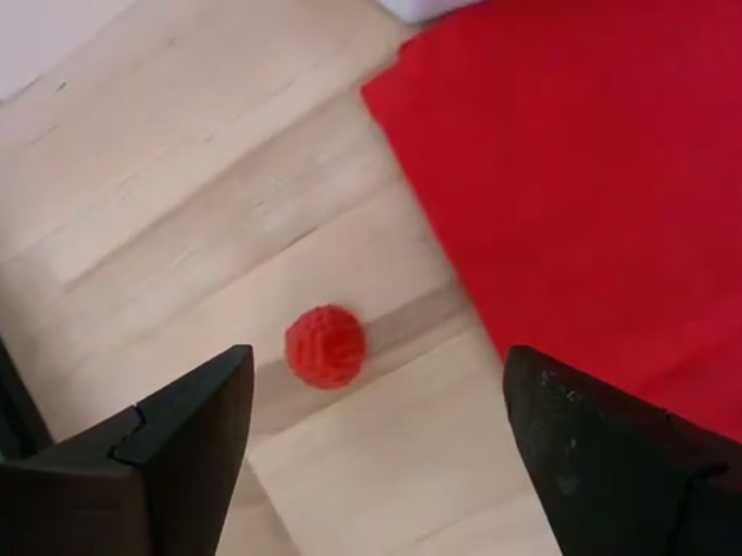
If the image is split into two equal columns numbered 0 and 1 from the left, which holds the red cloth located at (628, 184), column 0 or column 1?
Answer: Column 1.
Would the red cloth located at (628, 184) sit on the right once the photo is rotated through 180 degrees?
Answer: No.
